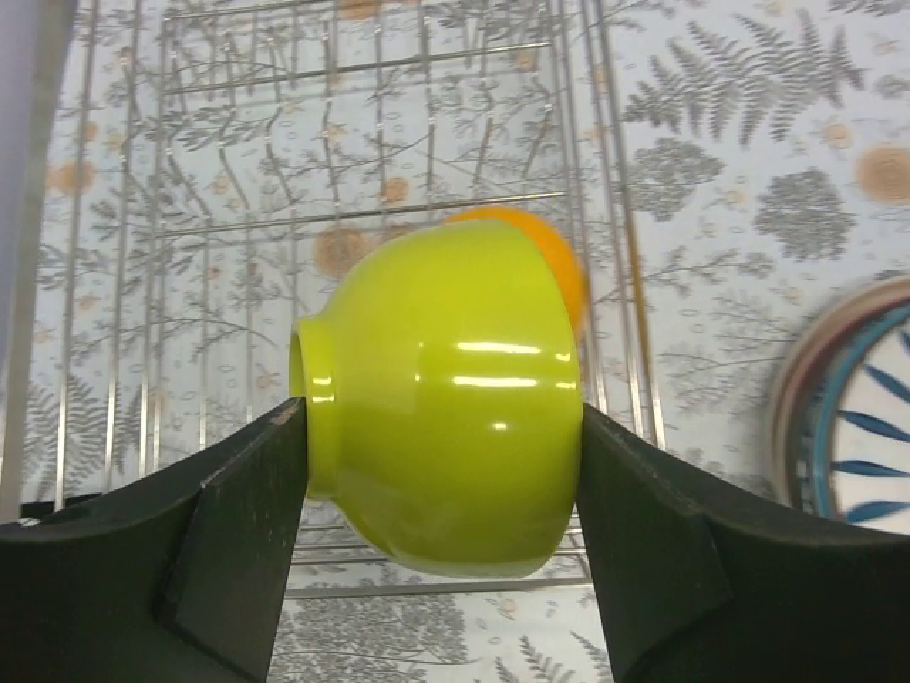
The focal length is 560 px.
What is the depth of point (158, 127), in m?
0.419
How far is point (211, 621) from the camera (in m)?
0.087
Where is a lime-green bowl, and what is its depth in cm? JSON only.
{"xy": [434, 370], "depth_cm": 12.6}
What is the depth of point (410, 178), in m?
0.387
